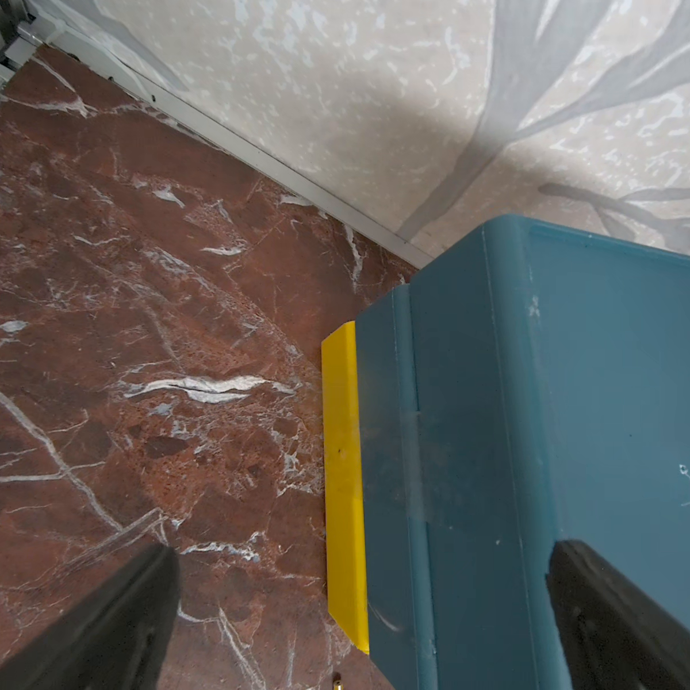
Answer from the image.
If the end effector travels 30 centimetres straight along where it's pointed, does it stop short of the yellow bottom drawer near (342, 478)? Nope
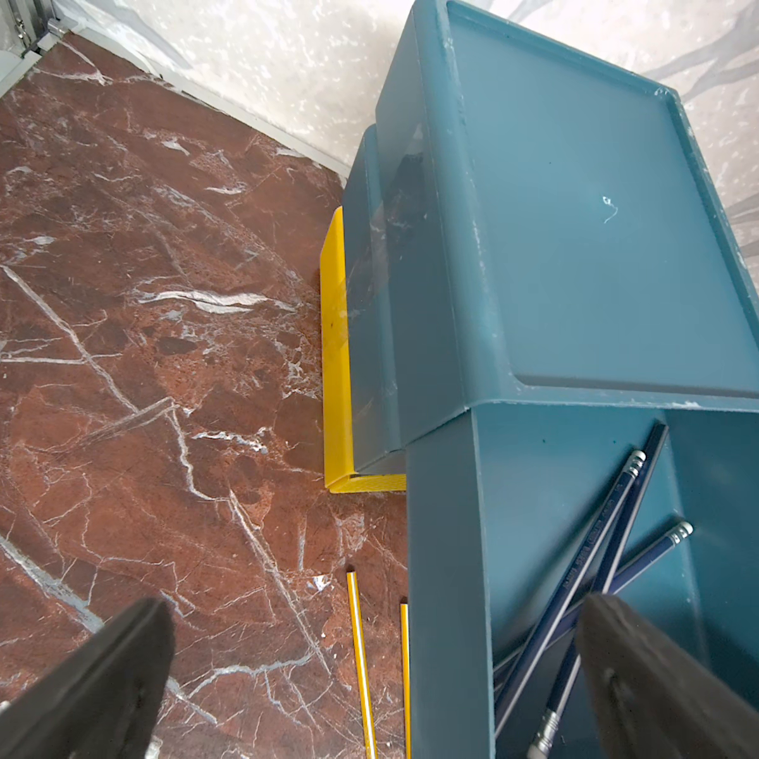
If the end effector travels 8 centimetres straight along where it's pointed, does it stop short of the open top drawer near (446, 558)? Nope
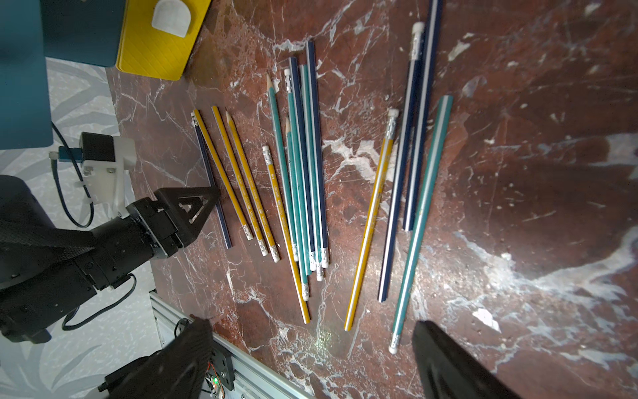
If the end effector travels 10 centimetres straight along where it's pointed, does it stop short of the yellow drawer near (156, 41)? Yep
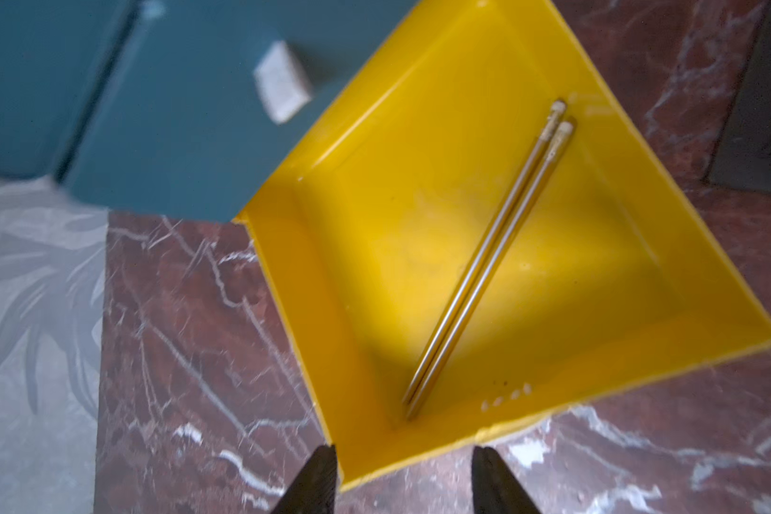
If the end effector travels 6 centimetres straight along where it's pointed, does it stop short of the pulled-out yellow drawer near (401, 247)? Yep
